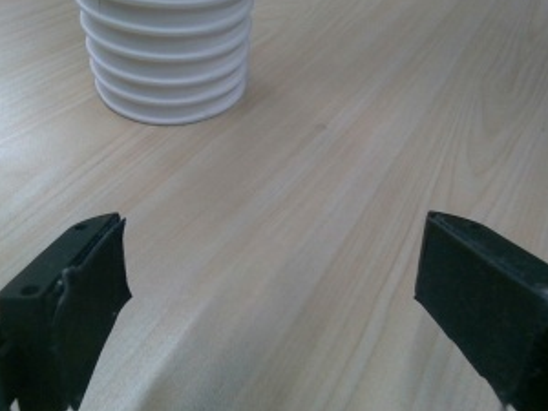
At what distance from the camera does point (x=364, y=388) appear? Roughly 133 mm
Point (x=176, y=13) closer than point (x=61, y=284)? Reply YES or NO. NO
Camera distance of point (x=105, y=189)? Roughly 172 mm
